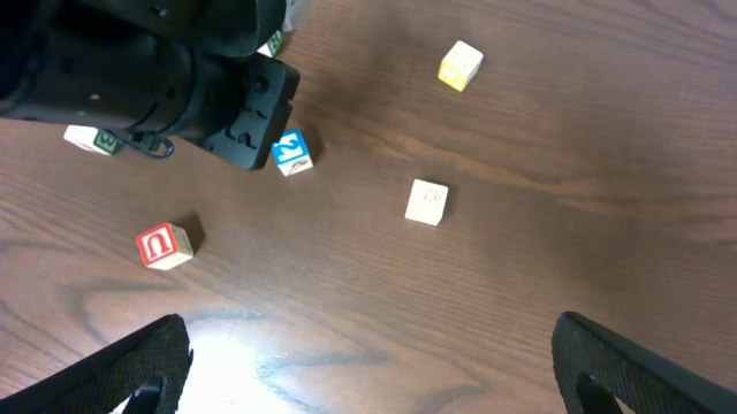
1. Would turning the camera left swing it toward or away from the red-printed block at pixel column 165, row 246?
toward
2. Does the pale block at pixel column 428, row 196 sit sideways between the red-printed block at pixel column 165, row 246 and the image's right edge?
yes
